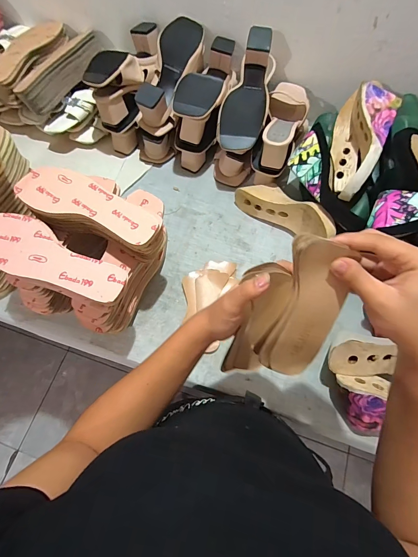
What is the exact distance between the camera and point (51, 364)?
1302mm

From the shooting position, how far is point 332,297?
10.94 inches

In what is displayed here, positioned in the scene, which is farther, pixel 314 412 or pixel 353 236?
pixel 314 412

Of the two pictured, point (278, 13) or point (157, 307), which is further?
point (278, 13)

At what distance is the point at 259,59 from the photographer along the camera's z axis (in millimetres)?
622

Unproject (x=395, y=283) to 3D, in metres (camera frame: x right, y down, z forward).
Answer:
(0.151, 0.004, 0.243)

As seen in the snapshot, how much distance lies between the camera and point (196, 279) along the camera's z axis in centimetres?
59.9

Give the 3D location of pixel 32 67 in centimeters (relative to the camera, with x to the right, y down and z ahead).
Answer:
(-40.3, -48.4, 69.0)

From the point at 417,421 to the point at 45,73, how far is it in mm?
918

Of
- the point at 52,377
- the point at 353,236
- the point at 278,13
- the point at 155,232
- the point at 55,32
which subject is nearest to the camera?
the point at 353,236

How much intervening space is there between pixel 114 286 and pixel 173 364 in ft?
0.509

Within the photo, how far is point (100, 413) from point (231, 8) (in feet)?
2.757

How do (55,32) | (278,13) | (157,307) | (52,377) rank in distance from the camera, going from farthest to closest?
(52,377) → (55,32) → (278,13) → (157,307)

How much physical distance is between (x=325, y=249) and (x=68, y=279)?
1.114 feet

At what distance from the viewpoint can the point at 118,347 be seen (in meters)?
0.570

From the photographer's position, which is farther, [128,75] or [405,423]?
[128,75]

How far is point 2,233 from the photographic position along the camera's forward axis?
446mm

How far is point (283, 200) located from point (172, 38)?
1.349 feet

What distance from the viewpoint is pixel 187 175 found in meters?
0.725

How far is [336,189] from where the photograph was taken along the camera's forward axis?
0.611 metres

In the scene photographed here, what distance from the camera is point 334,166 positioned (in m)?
0.623

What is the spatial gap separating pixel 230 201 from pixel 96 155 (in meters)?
0.355

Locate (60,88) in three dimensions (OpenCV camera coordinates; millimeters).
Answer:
(-345, -441, 699)
